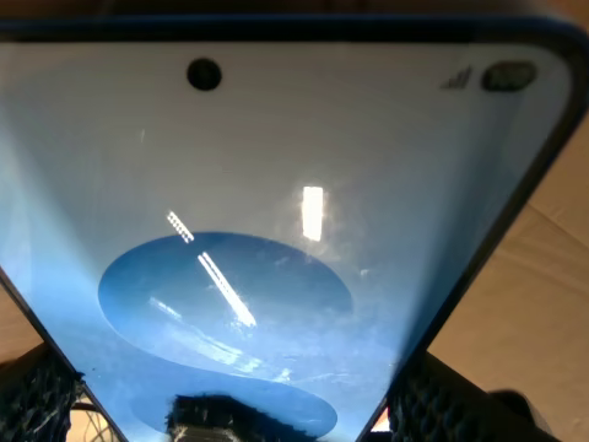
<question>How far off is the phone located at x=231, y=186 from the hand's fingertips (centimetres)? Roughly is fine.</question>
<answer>5 cm</answer>
